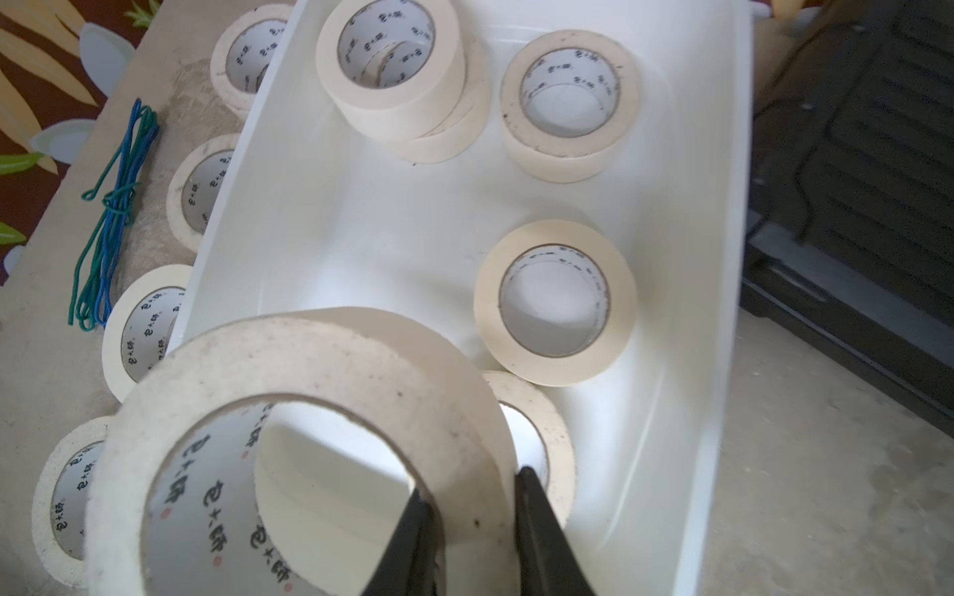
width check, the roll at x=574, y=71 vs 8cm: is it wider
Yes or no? Yes.
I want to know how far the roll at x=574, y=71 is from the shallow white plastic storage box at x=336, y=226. About 25.7cm.
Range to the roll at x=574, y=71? About 30.3cm.
